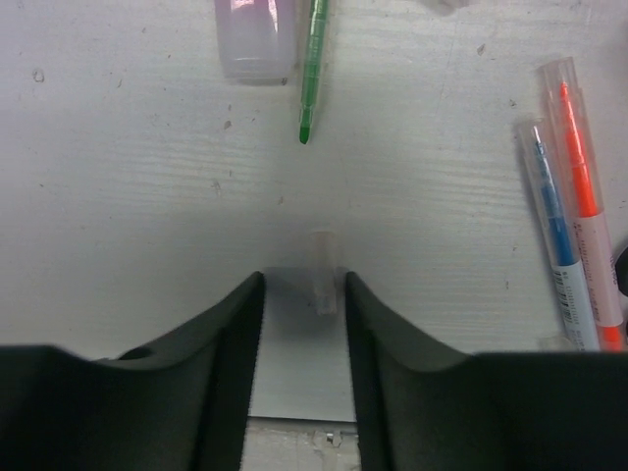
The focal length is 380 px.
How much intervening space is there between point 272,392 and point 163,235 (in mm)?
83

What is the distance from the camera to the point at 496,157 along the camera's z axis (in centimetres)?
13.1

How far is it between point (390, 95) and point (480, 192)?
4.7cm

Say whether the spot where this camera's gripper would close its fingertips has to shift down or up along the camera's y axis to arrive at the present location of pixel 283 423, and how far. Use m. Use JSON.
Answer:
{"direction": "down", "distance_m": 0.062}

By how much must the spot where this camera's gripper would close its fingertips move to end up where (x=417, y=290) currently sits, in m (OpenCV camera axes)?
(0.046, -0.004, 0.002)

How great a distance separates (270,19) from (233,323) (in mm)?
88

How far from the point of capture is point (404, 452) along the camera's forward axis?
0.064 m

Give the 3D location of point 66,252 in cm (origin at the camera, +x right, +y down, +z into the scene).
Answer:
(-10.0, 0.6, 15.0)

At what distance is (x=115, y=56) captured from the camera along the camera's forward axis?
124 millimetres

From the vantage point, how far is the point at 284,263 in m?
0.148

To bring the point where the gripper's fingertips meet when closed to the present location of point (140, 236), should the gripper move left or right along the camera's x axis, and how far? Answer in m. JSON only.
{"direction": "left", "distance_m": 0.061}

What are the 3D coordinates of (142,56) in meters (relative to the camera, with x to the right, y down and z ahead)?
(-0.058, -0.059, 0.123)

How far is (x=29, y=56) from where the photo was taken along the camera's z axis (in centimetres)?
12.5

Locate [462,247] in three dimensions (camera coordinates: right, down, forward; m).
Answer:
(0.053, 0.004, 0.143)

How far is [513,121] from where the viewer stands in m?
0.126

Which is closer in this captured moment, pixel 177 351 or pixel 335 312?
pixel 177 351

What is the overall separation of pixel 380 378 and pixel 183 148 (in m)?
0.104

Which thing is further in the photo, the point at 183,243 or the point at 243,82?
the point at 183,243

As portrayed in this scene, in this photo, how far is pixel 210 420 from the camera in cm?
7.6

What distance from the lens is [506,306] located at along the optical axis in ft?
0.495

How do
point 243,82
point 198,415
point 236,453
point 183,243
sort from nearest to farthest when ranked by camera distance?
point 198,415 < point 236,453 < point 243,82 < point 183,243

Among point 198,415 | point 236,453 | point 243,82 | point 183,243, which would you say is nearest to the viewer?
point 198,415

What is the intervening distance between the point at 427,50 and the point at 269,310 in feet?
0.361

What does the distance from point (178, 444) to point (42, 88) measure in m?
0.128

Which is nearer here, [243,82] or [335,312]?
[243,82]

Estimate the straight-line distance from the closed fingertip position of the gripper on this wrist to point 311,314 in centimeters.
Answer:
1.1

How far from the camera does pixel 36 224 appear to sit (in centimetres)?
14.6
